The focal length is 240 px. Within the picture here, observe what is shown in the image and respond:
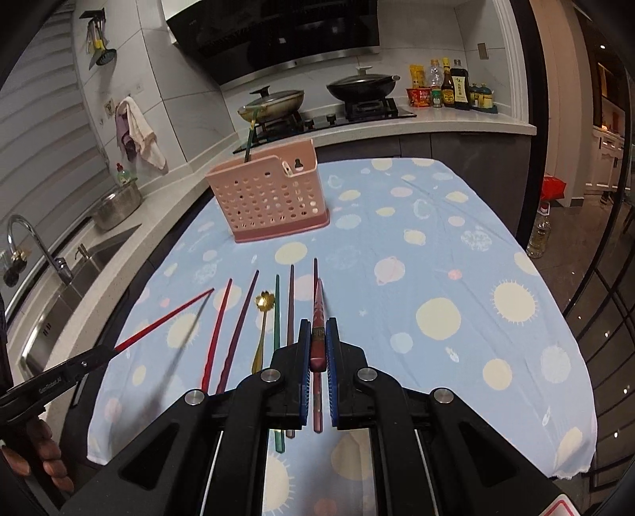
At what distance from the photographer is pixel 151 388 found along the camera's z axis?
244mm

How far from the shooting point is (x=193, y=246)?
0.481 m

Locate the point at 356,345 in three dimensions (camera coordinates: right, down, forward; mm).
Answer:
(40, 81, 246)

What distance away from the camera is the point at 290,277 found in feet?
1.143

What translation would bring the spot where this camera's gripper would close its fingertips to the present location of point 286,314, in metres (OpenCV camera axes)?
(-0.041, 0.022, 0.169)

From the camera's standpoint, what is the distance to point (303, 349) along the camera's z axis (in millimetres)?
94

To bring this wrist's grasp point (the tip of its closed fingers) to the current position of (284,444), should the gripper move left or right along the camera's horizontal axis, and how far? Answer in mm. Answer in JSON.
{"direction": "left", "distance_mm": 32}

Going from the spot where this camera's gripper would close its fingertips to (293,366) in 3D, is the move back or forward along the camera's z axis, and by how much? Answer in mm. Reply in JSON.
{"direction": "back", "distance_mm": 44}

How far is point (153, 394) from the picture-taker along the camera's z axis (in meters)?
0.237

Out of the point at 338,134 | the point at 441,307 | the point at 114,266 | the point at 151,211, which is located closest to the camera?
the point at 441,307

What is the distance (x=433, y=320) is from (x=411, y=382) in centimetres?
7.6

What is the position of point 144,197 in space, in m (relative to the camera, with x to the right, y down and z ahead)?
(-0.818, -0.327, 0.909)

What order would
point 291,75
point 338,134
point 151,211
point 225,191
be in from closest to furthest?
1. point 225,191
2. point 151,211
3. point 338,134
4. point 291,75

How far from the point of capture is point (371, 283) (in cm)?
30.4

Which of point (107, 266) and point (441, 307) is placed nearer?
point (441, 307)

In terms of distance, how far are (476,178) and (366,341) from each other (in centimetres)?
93.2

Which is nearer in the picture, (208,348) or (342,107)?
(208,348)

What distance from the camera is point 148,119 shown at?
68.9 centimetres

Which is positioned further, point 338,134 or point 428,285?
point 338,134

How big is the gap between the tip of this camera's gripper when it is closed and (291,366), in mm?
46

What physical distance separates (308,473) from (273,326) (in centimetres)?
17.6

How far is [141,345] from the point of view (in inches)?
12.00

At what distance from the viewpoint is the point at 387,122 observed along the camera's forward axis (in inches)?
29.62

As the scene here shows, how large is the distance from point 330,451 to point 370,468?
0.128ft

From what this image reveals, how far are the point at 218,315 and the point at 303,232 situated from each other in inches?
7.90

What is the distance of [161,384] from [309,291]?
0.241 meters

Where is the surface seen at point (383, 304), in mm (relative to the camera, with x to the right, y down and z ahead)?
(74, 43, 276)
